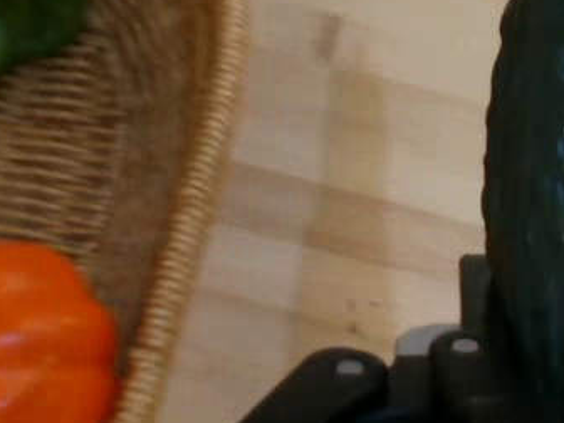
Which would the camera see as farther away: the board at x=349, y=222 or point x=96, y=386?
It would be the board at x=349, y=222.
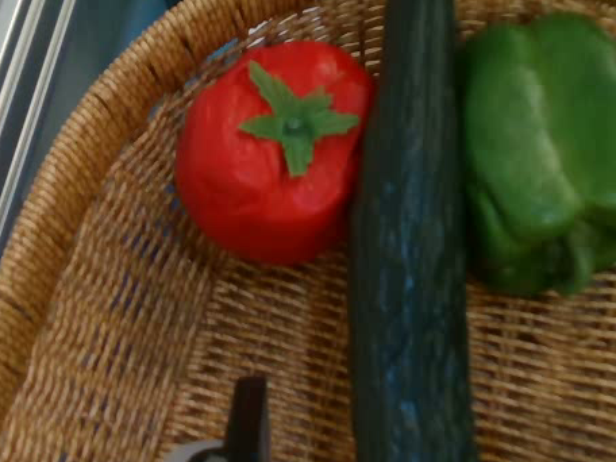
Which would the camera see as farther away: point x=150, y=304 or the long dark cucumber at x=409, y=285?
It would be point x=150, y=304.
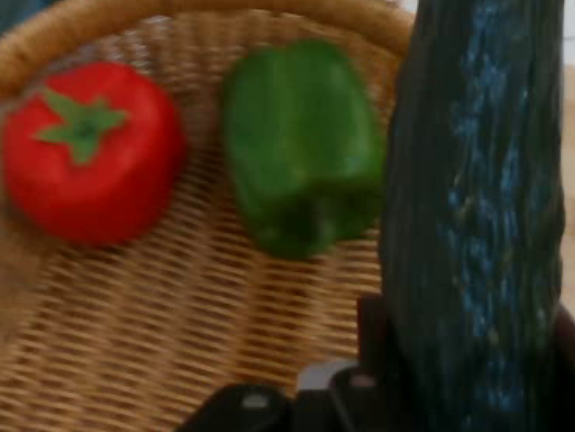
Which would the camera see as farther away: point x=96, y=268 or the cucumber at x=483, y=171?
It would be point x=96, y=268.
